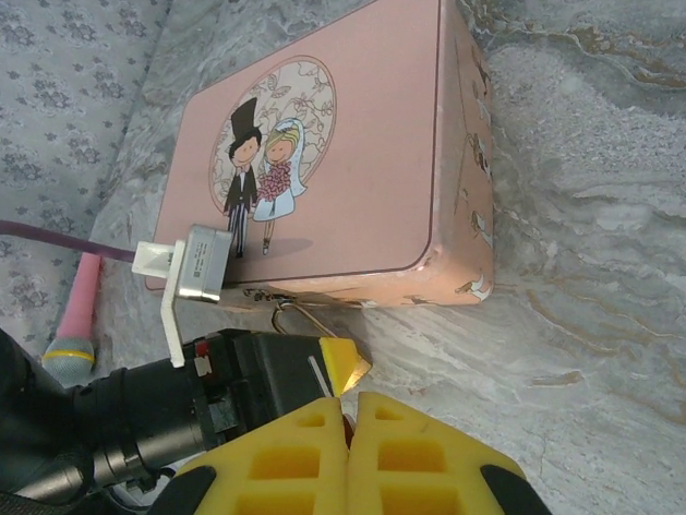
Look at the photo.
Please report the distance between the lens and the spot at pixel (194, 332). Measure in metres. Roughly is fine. The camera is 0.41 m from the spot at pixel (194, 332).
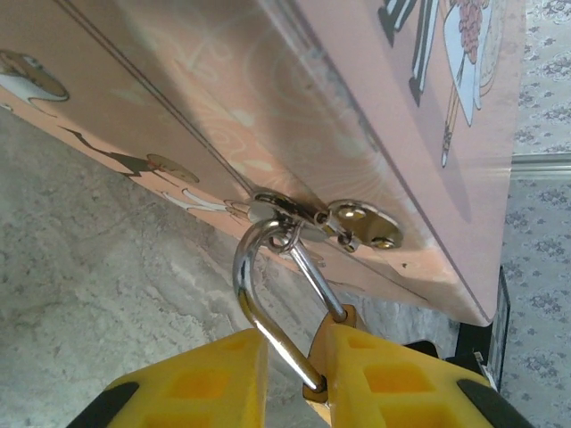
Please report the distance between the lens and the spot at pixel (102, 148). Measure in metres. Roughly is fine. The camera is 0.09 m from the spot at pixel (102, 148).
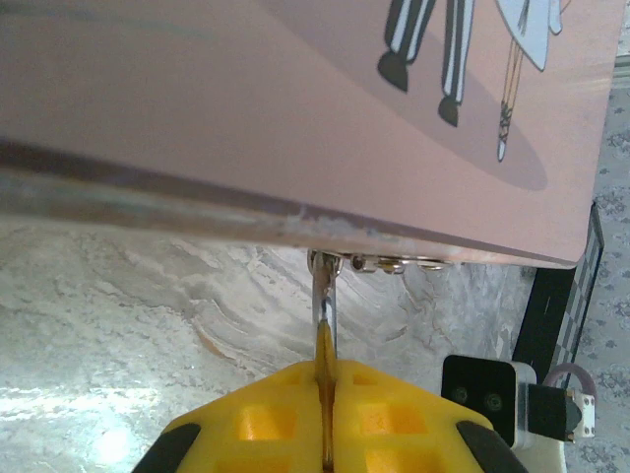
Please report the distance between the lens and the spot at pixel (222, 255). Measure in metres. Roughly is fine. The camera is 0.14 m from the spot at pixel (222, 255).
